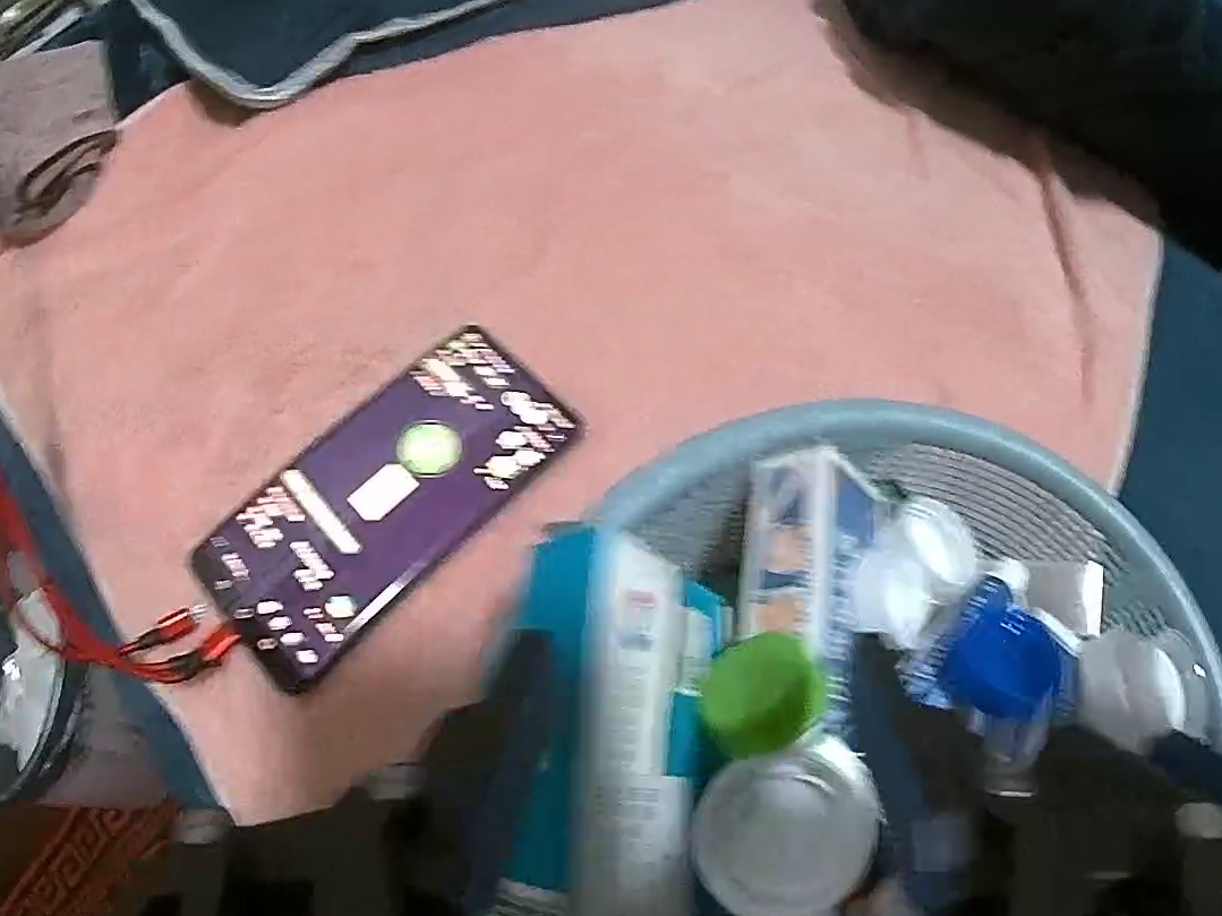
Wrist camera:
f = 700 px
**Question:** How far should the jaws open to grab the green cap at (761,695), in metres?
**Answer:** 0.031 metres

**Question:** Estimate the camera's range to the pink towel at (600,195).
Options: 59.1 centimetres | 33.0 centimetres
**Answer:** 33.0 centimetres

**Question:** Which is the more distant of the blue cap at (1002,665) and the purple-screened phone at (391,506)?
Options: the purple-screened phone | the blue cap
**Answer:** the purple-screened phone

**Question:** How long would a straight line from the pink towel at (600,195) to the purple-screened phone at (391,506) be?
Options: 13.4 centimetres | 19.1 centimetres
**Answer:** 19.1 centimetres

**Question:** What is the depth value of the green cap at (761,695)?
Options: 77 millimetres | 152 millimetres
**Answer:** 152 millimetres

